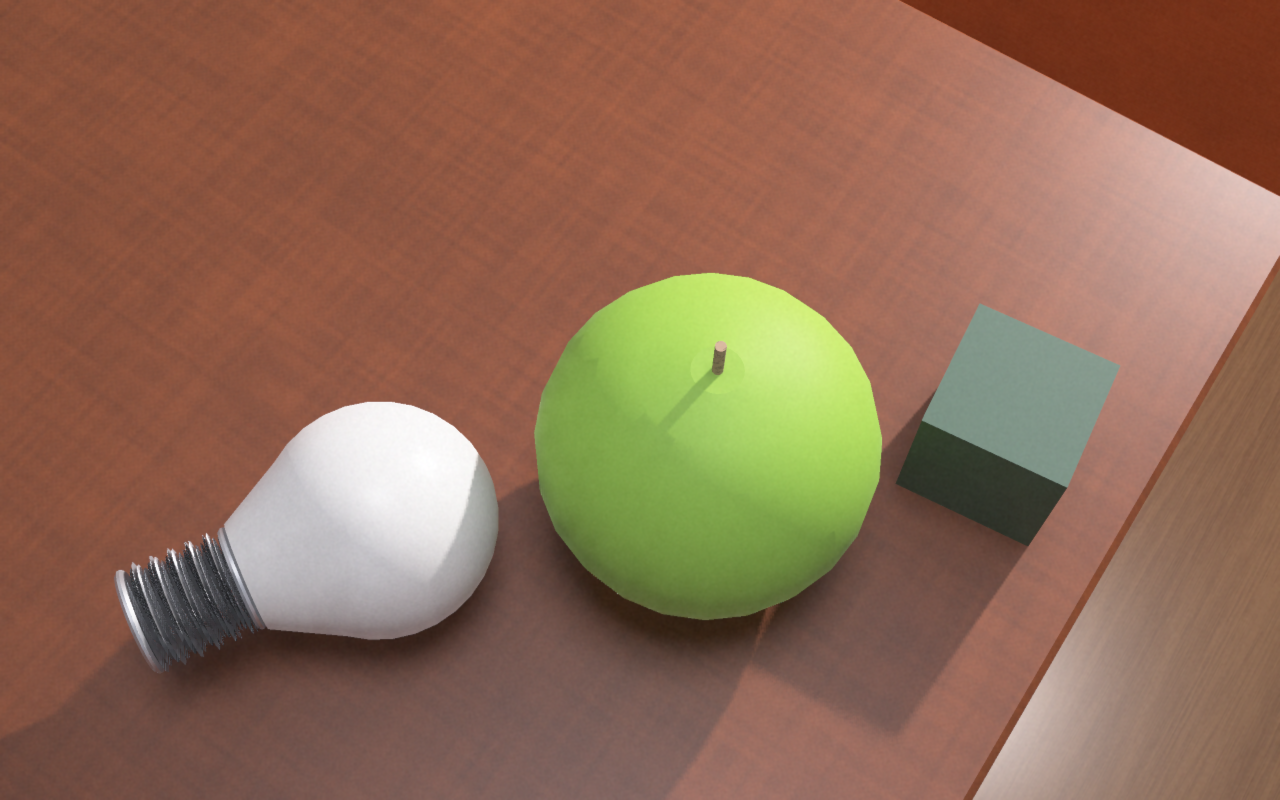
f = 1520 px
Query: How far off is the block at pixel column 1007, row 425 from whoever took this picture?
Result: Close to 35.7 centimeters.
Query: The spot at pixel column 1074, row 663 — depth?
Result: Around 120.4 centimeters.
Query: am i right that the bulb at pixel column 330, row 540 is further from camera than the spot at pixel column 884, row 488
Result: No.
Query: is the spot at pixel column 96, row 415 closer than 80 centimeters to the camera
Result: Yes.
Query: whether the spot at pixel column 998, row 32 is farther from the viewer than the spot at pixel column 780, row 502
Result: Yes.
